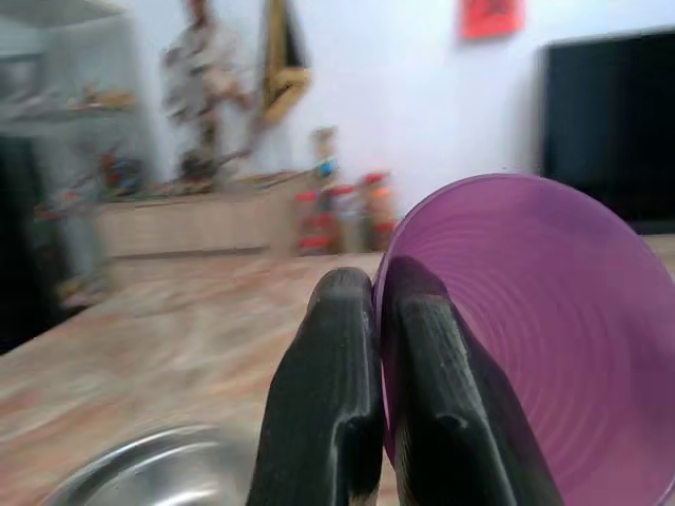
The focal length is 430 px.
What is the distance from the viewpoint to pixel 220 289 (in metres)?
0.845

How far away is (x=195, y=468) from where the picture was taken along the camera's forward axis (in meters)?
0.314

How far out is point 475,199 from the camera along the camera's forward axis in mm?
120

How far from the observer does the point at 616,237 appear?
0.375 feet

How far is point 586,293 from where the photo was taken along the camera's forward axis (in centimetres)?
12.5

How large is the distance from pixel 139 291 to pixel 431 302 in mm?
929

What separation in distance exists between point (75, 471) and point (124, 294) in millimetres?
614

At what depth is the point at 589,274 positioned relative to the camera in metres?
0.124

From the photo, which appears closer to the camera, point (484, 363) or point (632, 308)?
point (484, 363)

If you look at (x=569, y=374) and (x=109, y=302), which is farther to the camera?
(x=109, y=302)

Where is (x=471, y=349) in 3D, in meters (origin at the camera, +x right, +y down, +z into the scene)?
(0.020, 0.014, 0.065)

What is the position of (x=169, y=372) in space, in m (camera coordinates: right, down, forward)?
(-0.218, 0.151, 0.541)

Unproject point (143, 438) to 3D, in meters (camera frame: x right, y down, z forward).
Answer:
(-0.157, 0.146, 0.338)

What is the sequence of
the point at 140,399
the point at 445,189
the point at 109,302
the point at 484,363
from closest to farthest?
the point at 484,363 → the point at 445,189 → the point at 140,399 → the point at 109,302

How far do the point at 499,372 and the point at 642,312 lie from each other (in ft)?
0.244

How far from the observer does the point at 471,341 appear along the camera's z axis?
6.6 cm

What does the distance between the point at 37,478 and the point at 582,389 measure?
1.466 ft

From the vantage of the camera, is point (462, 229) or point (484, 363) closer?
point (484, 363)

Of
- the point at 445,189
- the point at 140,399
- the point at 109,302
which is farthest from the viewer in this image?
the point at 109,302

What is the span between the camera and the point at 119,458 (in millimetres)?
327

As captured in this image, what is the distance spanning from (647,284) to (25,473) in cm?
48.8

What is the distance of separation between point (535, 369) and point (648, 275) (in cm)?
4.2

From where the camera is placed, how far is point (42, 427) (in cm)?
45.2
